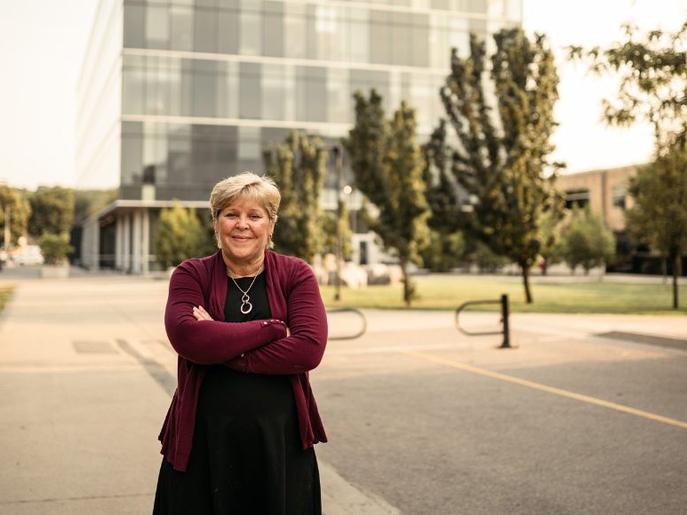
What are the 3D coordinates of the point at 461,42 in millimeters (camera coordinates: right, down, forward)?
(9457, -17234, 54608)

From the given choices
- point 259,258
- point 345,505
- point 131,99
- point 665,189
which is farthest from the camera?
point 131,99

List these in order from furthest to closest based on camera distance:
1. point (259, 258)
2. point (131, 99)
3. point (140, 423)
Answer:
point (131, 99)
point (140, 423)
point (259, 258)

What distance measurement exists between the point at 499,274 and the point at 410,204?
35652mm

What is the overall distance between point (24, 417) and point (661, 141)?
811 inches

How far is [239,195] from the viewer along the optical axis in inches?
112

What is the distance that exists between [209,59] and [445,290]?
25.9 meters

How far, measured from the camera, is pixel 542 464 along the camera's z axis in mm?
5572

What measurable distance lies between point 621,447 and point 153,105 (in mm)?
46036

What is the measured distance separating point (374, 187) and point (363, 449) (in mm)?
19393

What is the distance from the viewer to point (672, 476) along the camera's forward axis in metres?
5.22

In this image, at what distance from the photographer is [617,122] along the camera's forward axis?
1155 cm

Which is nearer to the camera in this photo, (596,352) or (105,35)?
(596,352)

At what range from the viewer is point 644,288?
37018 millimetres

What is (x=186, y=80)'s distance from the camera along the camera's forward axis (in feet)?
157

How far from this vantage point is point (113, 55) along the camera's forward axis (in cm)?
5046

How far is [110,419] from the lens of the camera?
6.91 metres

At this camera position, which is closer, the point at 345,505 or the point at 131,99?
the point at 345,505

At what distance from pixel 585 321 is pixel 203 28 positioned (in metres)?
38.9

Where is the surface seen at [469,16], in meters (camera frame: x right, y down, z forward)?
(10.12, -19.34, 54.73)

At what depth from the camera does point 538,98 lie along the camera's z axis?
78.7ft

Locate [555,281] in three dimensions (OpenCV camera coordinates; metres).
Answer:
(14.04, 1.61, 45.07)
